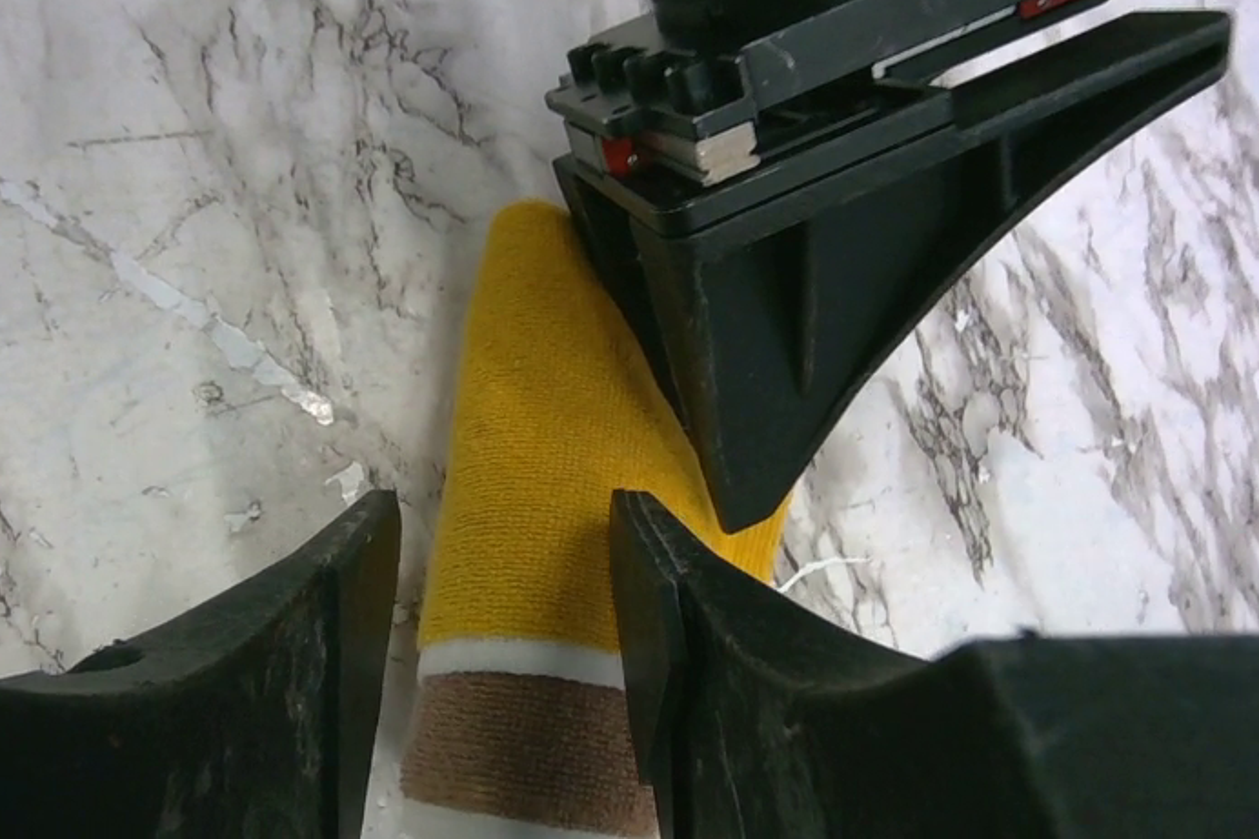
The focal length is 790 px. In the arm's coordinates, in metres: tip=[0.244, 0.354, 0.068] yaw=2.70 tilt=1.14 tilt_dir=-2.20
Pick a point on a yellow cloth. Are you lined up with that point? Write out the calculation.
Yellow cloth: at (566, 430)
Spot straight below the gripper: (484, 511)
Error right in the picture ≈ 0.016 m
Error up in the picture ≈ 0.017 m
Picture right, in the arm's axes = (cos(yaw), sin(yaw)) = (cos(2.70), sin(2.70)) = (-0.904, 0.427)
Picture up, in the arm's axes = (-sin(yaw), cos(yaw)) = (-0.427, -0.904)
Move = error right × picture right + error up × picture up = 0.016 × (-0.904, 0.427) + 0.017 × (-0.427, -0.904) = (-0.022, -0.009) m
Target = tip + move = (0.244, 0.354) + (-0.022, -0.009) = (0.222, 0.345) m
Distance to move = √((-0.022)² + (-0.009)²) = 0.024 m
Lined up (within 0.02 m)? 0.024 ≥ 0.02, so no
